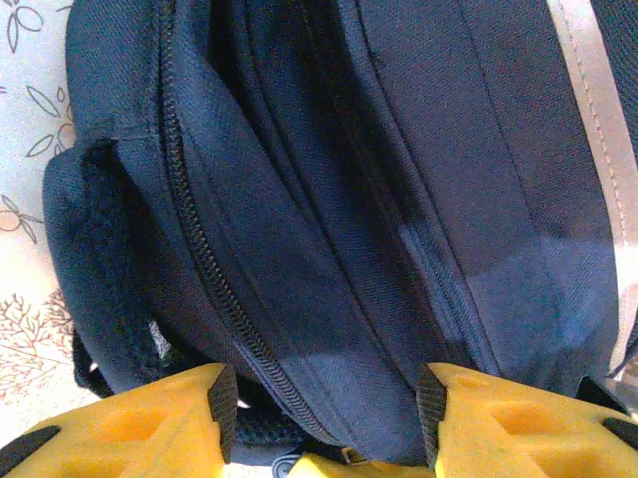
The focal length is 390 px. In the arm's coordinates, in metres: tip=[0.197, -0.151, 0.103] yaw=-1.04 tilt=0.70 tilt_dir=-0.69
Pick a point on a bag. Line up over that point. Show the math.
Bag: at (322, 196)
Going straight down, the gripper lands at: (291, 354)
Gap right in the picture ≈ 0.015 m
Gap up in the picture ≈ 0.041 m
Picture right, in the arm's axes = (cos(yaw), sin(yaw)) = (cos(-1.04), sin(-1.04)) = (0.506, -0.862)
Picture up, in the arm's axes = (-sin(yaw), cos(yaw)) = (0.862, 0.506)
Move = gap right × picture right + gap up × picture up = 0.015 × (0.506, -0.862) + 0.041 × (0.862, 0.506) = (0.043, 0.008) m
New position = tip + move = (0.197, -0.151) + (0.043, 0.008) = (0.240, -0.143) m
Length of the move = √(0.043² + 0.008²) = 0.044 m
Lined up before moving (within 0.02 m)? 0.044 ≥ 0.02, so no
